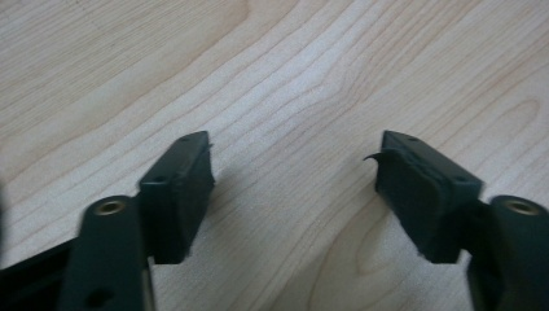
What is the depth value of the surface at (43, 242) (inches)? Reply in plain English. 4.1 inches, roughly.
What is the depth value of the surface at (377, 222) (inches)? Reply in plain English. 4.1 inches, roughly.
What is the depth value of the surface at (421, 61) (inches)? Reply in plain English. 5.3 inches, roughly.
